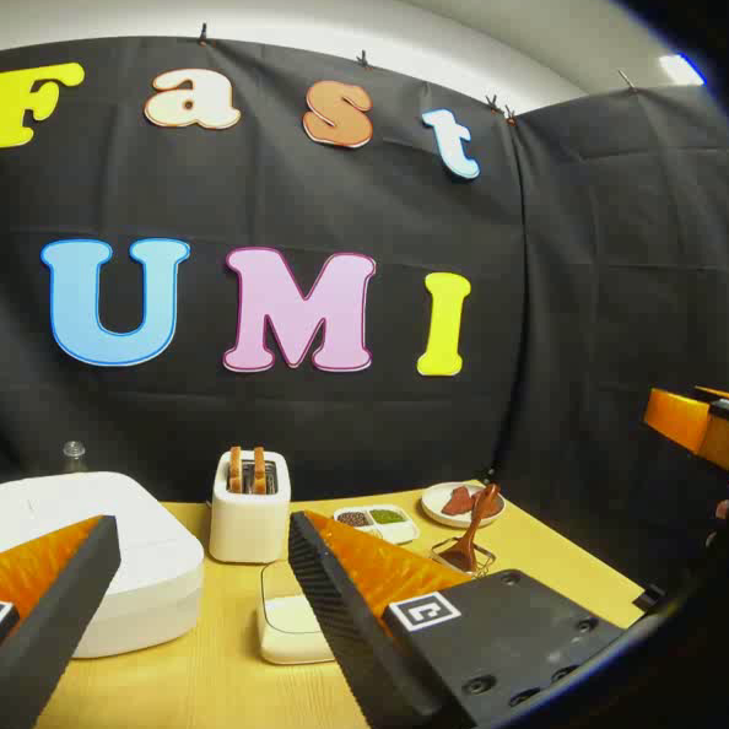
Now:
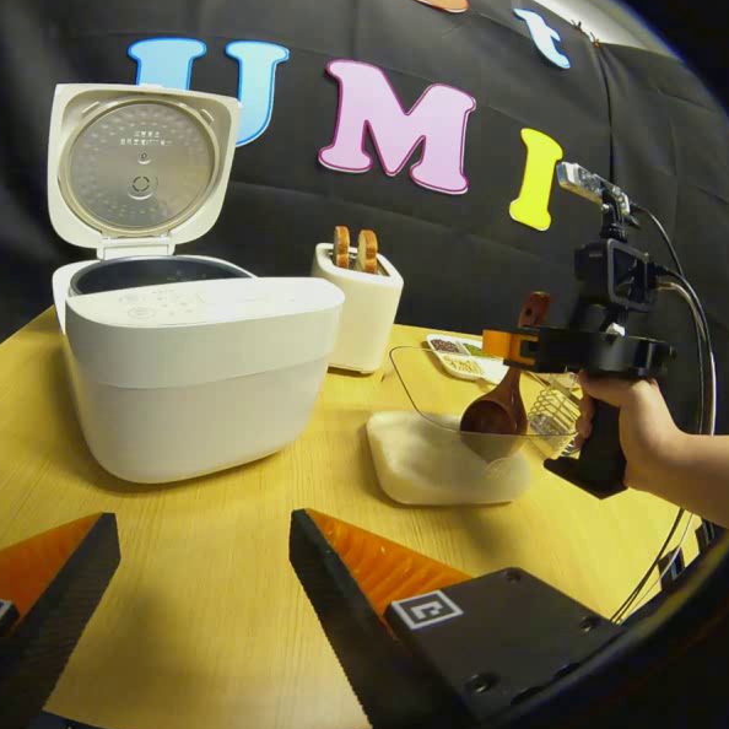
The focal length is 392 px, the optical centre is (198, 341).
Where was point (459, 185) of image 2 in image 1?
[362, 360]
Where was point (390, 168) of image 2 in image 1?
[293, 360]
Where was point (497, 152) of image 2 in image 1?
[400, 314]
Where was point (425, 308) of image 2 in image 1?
[334, 483]
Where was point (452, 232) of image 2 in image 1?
[357, 405]
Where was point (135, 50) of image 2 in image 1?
[48, 255]
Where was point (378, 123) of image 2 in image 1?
[278, 315]
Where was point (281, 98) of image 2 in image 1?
[184, 302]
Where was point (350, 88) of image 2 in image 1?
[249, 281]
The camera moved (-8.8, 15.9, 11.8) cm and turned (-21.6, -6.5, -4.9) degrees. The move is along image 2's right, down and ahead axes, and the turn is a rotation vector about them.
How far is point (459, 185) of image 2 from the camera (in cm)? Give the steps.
Match in image 1: (362, 360)
Lens distortion: too large to triangulate
Depth by eye ≈ 65.7 cm
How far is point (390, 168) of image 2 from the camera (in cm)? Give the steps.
Match in image 1: (293, 360)
Lens distortion: too large to triangulate
Depth by eye ≈ 67.3 cm
